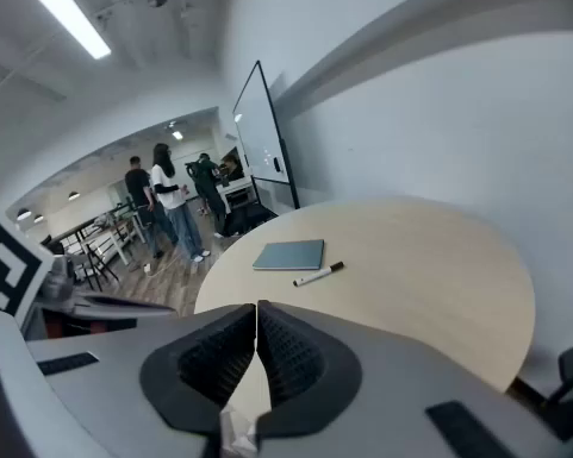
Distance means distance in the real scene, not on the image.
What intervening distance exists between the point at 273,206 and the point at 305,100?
1879mm

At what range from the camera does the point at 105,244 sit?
9.397 feet

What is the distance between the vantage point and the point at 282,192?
7.685 feet

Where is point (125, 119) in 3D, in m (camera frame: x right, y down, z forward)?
(-2.634, -1.823, 1.946)

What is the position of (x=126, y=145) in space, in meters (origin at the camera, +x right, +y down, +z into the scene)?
(-4.917, -2.574, 3.914)

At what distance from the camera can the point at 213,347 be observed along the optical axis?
66mm

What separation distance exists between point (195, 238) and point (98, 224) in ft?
7.101

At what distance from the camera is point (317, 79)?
1.005m

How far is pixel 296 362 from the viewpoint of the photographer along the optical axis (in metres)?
0.074

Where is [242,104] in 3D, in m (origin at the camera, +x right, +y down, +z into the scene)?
(-0.420, -1.293, 1.563)

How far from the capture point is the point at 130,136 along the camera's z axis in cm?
213.9

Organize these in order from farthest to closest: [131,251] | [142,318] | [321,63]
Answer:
[131,251] → [321,63] → [142,318]

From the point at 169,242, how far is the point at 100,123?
2.631 m

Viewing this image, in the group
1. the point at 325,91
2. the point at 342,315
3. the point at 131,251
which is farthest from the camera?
the point at 131,251

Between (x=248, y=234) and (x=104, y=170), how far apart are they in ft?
21.906

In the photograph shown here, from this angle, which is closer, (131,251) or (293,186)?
(293,186)

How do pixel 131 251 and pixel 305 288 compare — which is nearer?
pixel 305 288

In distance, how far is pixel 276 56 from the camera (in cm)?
101.4

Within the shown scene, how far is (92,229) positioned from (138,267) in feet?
4.172

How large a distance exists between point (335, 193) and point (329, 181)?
4.20 inches

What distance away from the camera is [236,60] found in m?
1.617

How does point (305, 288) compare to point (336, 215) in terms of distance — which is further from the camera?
point (336, 215)

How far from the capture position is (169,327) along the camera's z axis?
0.206 feet
